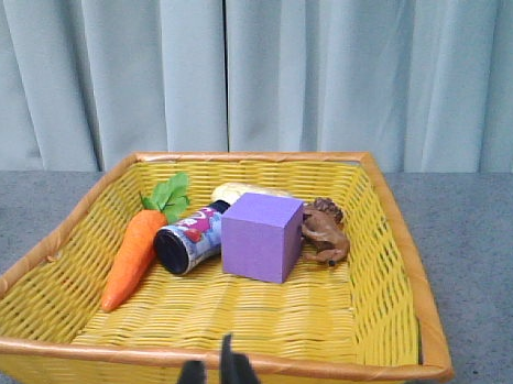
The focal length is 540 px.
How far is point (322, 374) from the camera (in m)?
0.29
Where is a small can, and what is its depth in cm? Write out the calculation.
Location: (184, 242)
Edge pixels: (186, 218), (207, 258)
Size in the image = sqrt((207 - 186)^2 + (258 - 218)^2) = 45 px
Real size ≈ 4.2 cm
Distance from the camera = focal length * real size / size in the image = 540 * 4.2 / 45 = 50.4 cm
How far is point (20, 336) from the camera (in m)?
0.37
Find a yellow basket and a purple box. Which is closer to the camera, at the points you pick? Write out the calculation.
Yellow basket: at (344, 332), depth ≈ 41.9 cm
Purple box: at (262, 222), depth ≈ 46.8 cm
Comparison: 41.9 < 46.8
Closer: yellow basket
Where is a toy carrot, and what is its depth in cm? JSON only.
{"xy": [167, 203], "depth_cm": 57.2}
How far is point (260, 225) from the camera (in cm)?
46.9
